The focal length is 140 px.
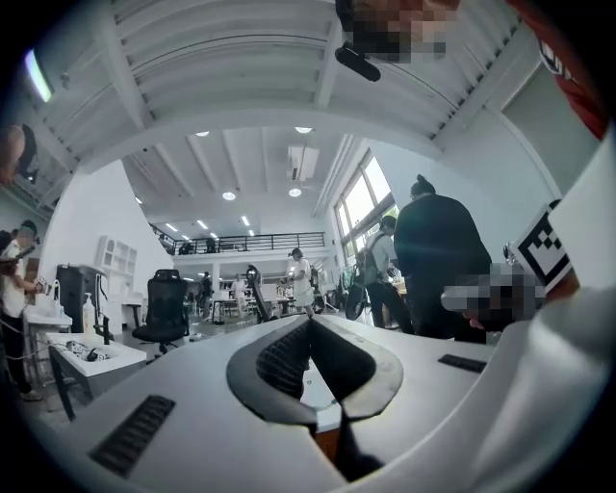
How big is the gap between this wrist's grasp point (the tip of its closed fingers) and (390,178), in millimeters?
3716

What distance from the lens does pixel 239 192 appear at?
6990 millimetres

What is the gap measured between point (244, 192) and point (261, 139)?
3.115m

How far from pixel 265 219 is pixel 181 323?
6.299 metres

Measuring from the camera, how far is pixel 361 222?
4.667 m

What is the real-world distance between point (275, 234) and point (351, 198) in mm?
3886

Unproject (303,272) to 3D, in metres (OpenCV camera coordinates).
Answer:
(-0.050, 0.508, 2.549)

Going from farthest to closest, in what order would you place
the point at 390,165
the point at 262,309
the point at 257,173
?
the point at 257,173 > the point at 390,165 > the point at 262,309

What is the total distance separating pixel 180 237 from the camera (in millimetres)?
6319

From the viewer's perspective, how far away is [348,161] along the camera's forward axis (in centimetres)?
460.1

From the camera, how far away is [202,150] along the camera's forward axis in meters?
4.482

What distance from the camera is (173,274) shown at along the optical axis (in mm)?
1485

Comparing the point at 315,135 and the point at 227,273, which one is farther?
the point at 227,273

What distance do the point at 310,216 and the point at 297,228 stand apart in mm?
984

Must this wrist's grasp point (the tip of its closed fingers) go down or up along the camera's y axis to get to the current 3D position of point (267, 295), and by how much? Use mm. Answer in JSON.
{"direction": "down", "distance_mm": 850}

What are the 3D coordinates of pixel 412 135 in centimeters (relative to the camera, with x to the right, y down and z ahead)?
(143.4, -148.1, 143.0)

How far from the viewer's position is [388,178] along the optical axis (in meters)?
2.948

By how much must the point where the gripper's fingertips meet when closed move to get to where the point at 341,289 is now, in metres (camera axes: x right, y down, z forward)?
(1.268, 1.603, 5.033)

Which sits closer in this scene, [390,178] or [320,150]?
[390,178]

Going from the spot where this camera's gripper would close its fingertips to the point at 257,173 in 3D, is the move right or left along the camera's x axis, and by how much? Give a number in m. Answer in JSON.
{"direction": "left", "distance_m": 2.279}

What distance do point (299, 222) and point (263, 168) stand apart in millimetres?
3197

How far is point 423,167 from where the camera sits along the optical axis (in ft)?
6.687

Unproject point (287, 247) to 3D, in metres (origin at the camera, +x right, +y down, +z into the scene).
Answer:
(-0.925, 0.169, 6.956)

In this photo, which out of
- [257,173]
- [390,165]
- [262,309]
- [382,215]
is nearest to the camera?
[262,309]

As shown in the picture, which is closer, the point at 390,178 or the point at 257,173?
the point at 390,178

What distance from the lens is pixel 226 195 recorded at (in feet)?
18.231

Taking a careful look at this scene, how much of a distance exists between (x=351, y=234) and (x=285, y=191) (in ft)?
13.377
